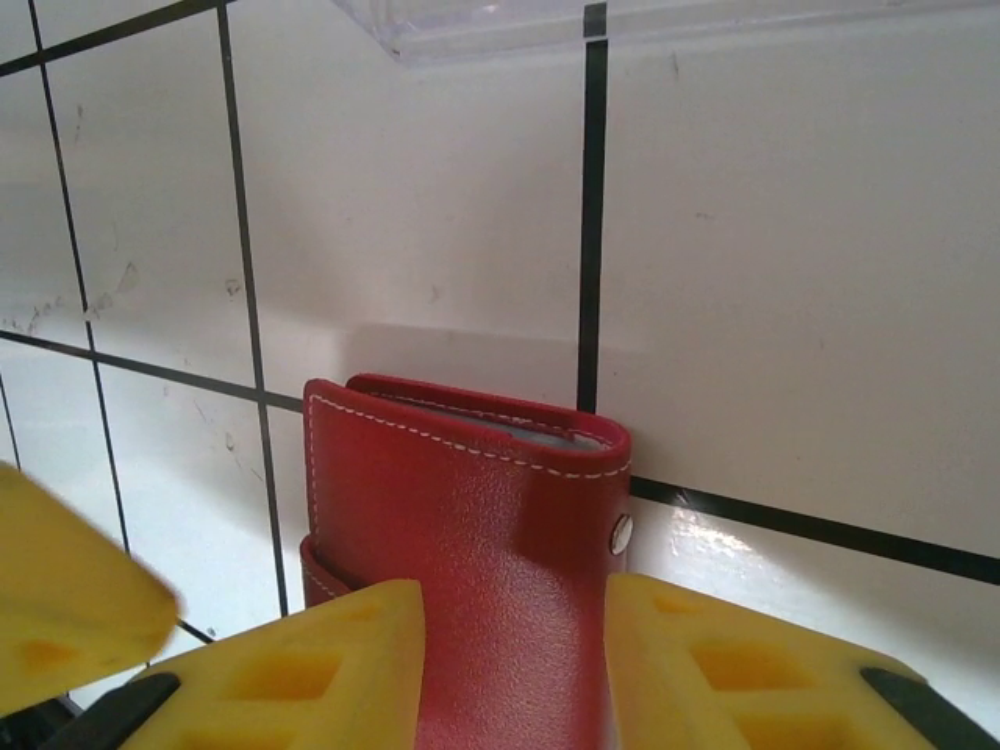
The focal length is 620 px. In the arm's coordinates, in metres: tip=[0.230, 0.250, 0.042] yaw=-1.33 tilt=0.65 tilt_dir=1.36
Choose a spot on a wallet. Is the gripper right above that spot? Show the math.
Wallet: at (488, 499)
Where the gripper would land: (562, 568)
Error right in the picture ~ -0.013 m
Error up in the picture ~ 0.010 m
Picture right, in the arm's axes = (cos(yaw), sin(yaw)) = (cos(-1.33), sin(-1.33)) = (0.238, -0.971)
Picture up, in the arm's axes = (-sin(yaw), cos(yaw)) = (0.971, 0.238)
Move = error right * picture right + error up * picture up = -0.013 * (0.238, -0.971) + 0.010 * (0.971, 0.238) = (0.007, 0.015) m
Goal = tip + move = (0.230, 0.250) + (0.007, 0.015) = (0.237, 0.265) m
Length of the move = sqrt(0.007**2 + 0.015**2) = 0.017 m
Lined up (within 0.02 m)? 0.017 < 0.02, so yes
